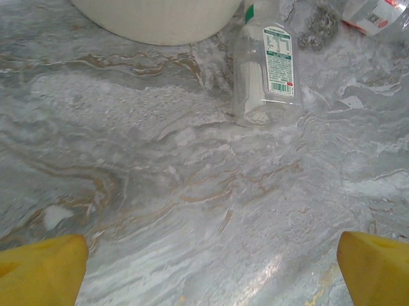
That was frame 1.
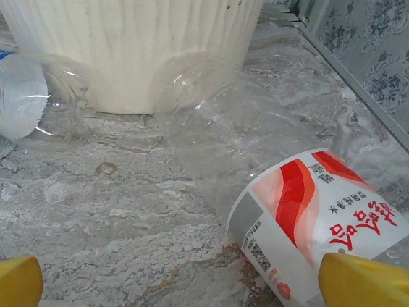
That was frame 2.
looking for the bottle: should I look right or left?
left
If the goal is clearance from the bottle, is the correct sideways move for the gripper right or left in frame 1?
left
